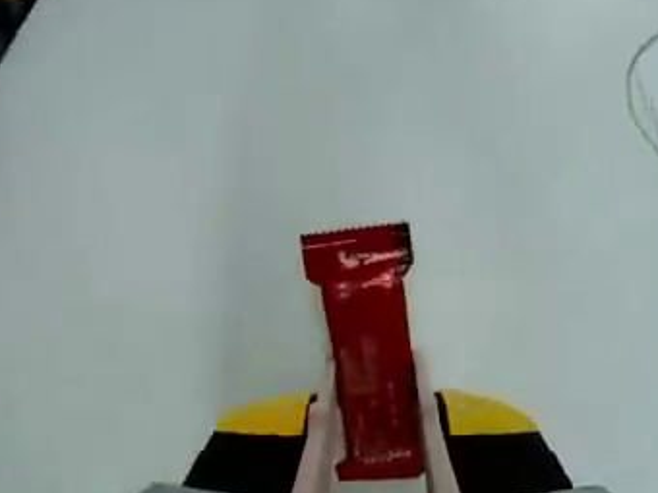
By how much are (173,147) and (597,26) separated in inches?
13.14

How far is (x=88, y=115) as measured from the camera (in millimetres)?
243

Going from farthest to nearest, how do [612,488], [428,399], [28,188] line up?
[28,188] > [612,488] > [428,399]

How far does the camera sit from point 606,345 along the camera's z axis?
17.6 centimetres

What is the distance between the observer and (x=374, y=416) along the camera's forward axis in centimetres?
12.9

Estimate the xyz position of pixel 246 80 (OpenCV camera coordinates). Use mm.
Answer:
(-54, -103, 241)

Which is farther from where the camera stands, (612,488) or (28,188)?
(28,188)

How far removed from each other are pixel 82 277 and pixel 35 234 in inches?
2.15

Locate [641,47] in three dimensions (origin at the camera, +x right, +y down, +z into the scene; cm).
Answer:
(25.9, -16.2, 23.9)

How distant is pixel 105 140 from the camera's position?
235 mm

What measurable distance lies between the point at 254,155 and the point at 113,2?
0.234 meters

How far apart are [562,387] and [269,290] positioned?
0.502 ft

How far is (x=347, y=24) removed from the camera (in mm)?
252

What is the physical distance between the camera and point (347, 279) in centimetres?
13.6

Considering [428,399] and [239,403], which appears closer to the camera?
[428,399]

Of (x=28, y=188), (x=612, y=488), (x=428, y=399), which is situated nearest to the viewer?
(x=428, y=399)

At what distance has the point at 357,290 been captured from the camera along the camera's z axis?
135 millimetres

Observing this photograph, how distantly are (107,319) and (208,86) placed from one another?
6.09 inches

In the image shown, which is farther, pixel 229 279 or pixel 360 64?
pixel 360 64

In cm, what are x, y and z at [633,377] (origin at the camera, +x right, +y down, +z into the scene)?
(15.9, 7.7, 16.8)

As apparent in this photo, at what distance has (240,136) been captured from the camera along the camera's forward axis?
0.227 m

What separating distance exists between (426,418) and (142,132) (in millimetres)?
229

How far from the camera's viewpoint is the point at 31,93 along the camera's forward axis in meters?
0.258
